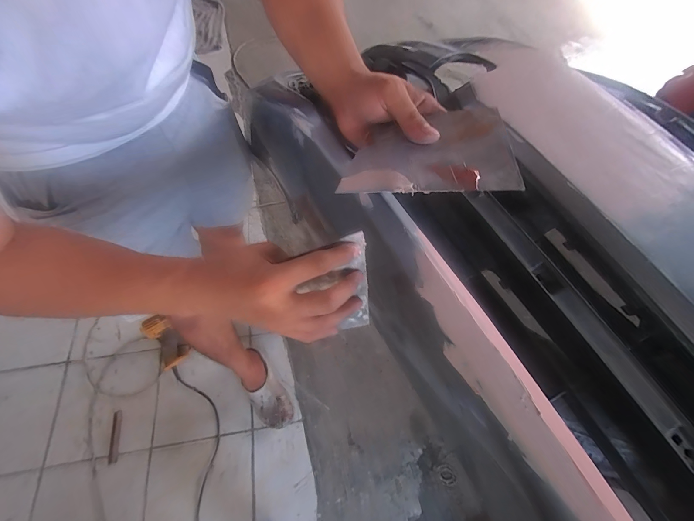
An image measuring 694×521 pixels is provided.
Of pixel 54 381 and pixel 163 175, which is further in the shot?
pixel 54 381

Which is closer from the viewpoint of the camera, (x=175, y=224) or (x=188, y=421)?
(x=175, y=224)

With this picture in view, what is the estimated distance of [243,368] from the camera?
3.022 ft

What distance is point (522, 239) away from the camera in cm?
31.1

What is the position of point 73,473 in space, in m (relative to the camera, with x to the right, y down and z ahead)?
(-0.829, 0.644, 0.924)

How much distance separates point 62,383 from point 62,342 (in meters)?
0.148

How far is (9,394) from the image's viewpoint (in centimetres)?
102.4

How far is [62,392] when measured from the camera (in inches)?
40.54

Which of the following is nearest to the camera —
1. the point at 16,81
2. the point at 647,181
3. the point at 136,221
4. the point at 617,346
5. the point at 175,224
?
the point at 16,81

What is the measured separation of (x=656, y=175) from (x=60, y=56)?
544mm

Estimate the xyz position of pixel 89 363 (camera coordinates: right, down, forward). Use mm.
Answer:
(-903, 361, 1070)

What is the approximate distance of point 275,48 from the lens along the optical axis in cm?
193.0

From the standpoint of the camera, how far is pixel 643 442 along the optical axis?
262 mm

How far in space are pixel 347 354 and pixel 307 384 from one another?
0.577 feet

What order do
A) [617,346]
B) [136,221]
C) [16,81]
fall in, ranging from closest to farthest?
1. [16,81]
2. [617,346]
3. [136,221]

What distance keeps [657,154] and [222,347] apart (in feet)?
2.954

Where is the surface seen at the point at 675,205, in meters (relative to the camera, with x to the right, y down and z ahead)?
(0.332, -0.055, 0.308)

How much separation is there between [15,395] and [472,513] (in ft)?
5.021

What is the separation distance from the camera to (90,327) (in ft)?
3.631

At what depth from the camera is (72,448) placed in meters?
0.957

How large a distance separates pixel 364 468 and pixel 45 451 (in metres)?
0.999

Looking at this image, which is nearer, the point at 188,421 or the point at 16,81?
the point at 16,81

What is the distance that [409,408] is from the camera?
105.8 cm
